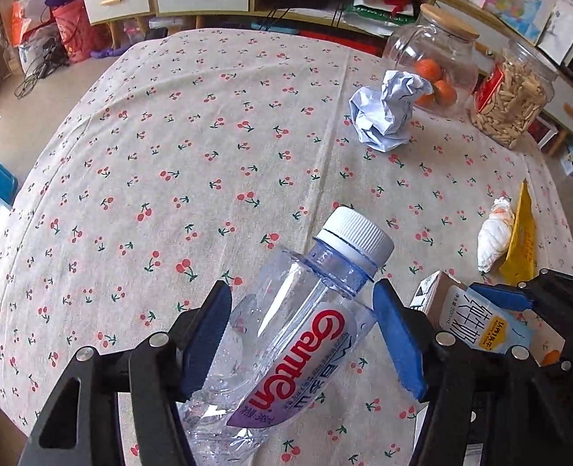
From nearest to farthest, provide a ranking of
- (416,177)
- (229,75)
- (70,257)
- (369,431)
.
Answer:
1. (369,431)
2. (70,257)
3. (416,177)
4. (229,75)

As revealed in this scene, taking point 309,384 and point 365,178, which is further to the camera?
point 365,178

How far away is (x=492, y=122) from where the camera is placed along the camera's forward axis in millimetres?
282

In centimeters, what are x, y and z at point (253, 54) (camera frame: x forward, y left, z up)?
(32.1, 5.0, 24.7)

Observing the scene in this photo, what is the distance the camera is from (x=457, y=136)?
0.937 ft

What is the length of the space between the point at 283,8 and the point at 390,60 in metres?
0.647

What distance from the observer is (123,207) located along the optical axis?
0.703 ft

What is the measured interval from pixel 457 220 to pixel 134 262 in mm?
296

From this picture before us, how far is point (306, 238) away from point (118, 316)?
0.534 ft

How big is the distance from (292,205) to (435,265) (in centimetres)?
13.5

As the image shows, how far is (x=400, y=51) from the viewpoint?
0.262 metres

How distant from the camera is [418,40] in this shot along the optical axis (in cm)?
24.0

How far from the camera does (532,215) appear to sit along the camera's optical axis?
0.228m

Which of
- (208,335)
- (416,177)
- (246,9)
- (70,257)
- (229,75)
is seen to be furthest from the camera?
(246,9)

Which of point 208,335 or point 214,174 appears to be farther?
point 214,174

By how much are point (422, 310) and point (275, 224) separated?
0.129 meters

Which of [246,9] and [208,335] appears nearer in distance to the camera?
[208,335]

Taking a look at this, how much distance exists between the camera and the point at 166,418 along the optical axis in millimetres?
45

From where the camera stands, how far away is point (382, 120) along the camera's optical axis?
8.80 inches

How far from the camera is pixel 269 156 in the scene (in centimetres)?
24.4

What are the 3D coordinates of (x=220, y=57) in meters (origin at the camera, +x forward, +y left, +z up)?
(0.316, 0.096, 0.242)

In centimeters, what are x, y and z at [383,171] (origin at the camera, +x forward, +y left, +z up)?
(25.1, -9.5, 5.9)

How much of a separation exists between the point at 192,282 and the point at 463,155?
323 mm
